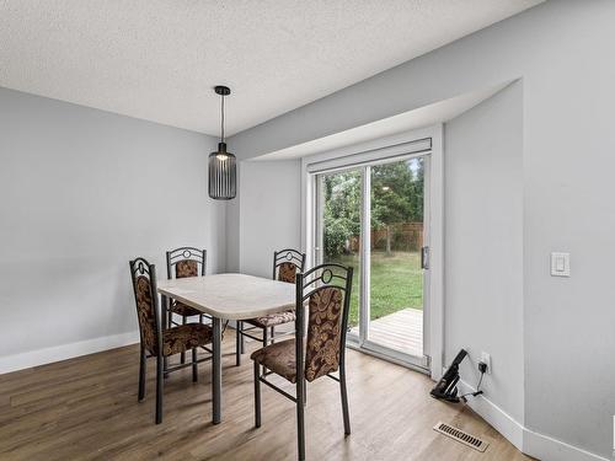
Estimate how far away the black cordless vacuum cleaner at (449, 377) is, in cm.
236.9
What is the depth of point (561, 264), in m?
1.677
